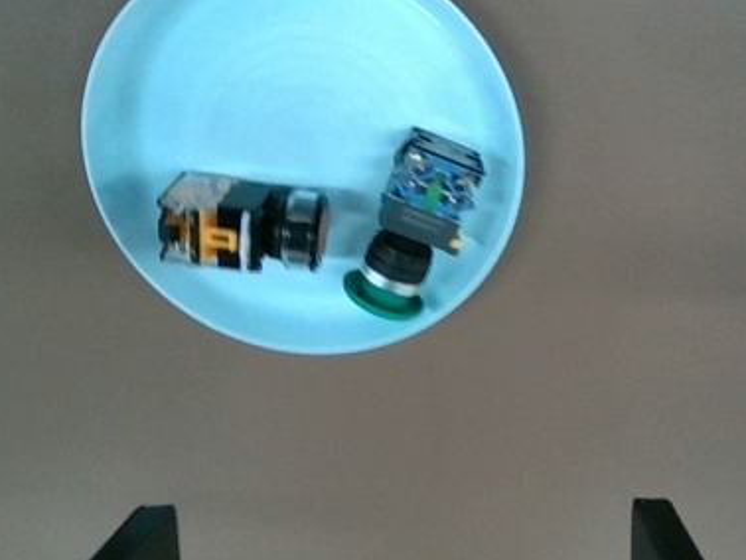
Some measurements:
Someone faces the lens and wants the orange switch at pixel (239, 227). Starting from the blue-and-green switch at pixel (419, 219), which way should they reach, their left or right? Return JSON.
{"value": "right"}
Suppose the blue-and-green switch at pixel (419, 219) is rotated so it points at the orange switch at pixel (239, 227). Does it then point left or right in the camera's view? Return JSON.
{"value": "left"}
